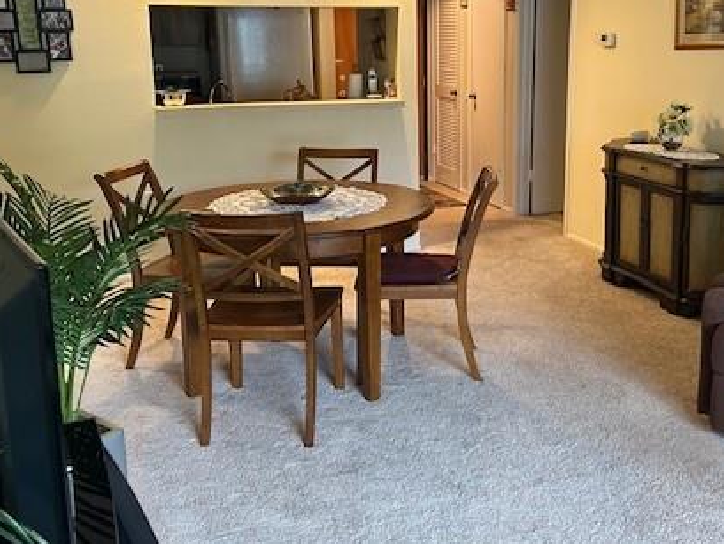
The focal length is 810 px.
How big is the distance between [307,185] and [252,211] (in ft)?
1.16

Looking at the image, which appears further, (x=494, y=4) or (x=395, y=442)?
(x=494, y=4)

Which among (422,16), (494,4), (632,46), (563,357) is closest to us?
(563,357)

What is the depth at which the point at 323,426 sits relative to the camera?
10.3 feet

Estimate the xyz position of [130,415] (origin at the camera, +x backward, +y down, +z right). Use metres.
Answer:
(-3.29, 0.55, -0.89)

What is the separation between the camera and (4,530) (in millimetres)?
902

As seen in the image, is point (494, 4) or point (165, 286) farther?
point (494, 4)

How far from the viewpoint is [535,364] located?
3628mm

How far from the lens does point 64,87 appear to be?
466cm

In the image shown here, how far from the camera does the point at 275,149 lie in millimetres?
5145

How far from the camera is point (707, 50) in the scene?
420 cm

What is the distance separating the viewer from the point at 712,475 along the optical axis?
2.66m

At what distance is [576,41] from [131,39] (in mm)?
2897

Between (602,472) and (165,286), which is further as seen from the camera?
(602,472)

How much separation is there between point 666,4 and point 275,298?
302cm

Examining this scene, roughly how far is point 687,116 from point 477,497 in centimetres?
283

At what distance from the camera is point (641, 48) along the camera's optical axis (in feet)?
15.5

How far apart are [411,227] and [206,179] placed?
6.97ft

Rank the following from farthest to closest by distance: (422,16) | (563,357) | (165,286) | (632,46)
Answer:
(422,16) → (632,46) → (563,357) → (165,286)

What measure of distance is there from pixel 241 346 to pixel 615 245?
229cm

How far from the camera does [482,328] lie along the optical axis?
13.4 ft

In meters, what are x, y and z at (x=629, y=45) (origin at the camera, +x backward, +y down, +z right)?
(-4.84, -1.41, 1.67)

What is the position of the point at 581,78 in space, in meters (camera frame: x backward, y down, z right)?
(-5.40, -1.33, 1.51)
